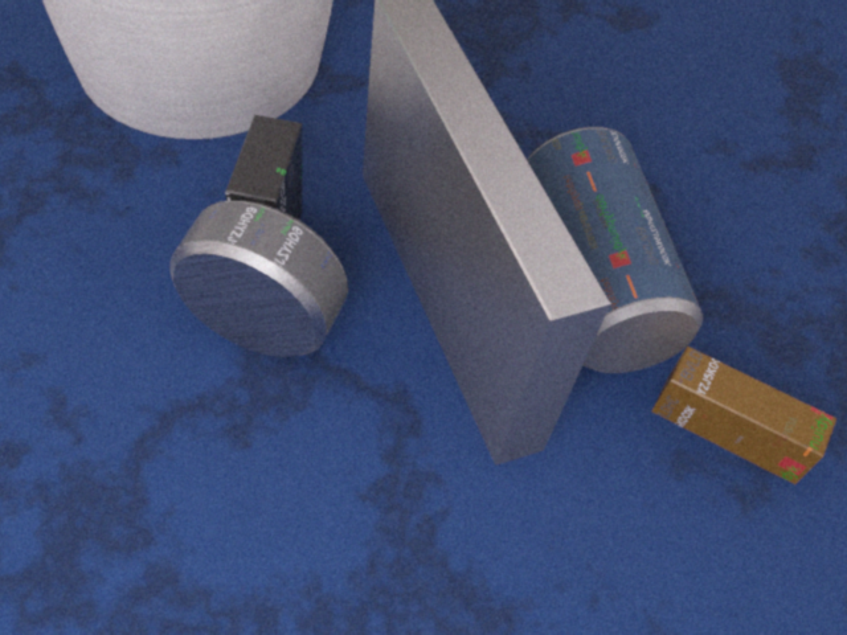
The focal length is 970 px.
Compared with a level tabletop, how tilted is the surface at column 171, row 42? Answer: 86°
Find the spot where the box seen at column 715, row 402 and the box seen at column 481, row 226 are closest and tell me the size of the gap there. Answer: 0.064 m
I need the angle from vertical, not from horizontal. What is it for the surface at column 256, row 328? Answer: 0°
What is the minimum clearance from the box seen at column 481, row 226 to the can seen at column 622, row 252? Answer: 0.028 m
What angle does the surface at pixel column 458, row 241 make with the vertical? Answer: 0°
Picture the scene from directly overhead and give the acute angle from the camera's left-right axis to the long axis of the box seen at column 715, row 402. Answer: 29°
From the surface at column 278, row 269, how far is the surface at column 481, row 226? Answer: 0.095 m
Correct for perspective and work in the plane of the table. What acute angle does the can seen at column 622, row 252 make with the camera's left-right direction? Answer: 79°
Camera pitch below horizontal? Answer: 56°
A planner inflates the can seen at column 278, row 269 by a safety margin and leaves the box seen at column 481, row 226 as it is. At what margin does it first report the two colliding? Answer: 0.046 m
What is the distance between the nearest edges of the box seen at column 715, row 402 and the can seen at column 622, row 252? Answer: 0.004 m
